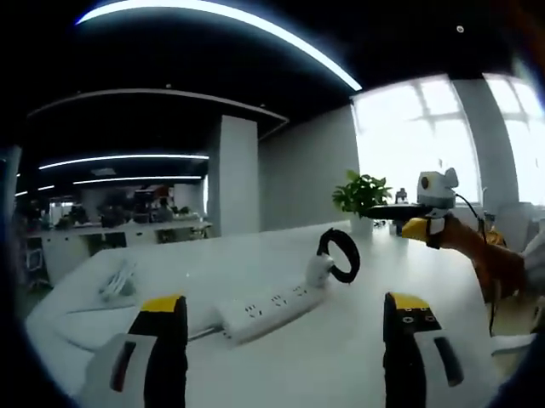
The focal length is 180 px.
Prompt: Is the plant @ (360, 195) or is point (269, 274) the farther one from the camera?
Response: plant @ (360, 195)

Prompt: Point (249, 305) is less than 10 cm from camera, true?
Response: No.

Prompt: From the camera, how far is point (179, 161)? In cm, please. Digits only.
Response: 430.5

Prompt: Is it point (387, 324) or point (382, 189) that's closer to the camera?
Response: point (387, 324)

Prompt: Can you tell if point (222, 359) is more than 6 cm away from the camera?
Response: Yes.

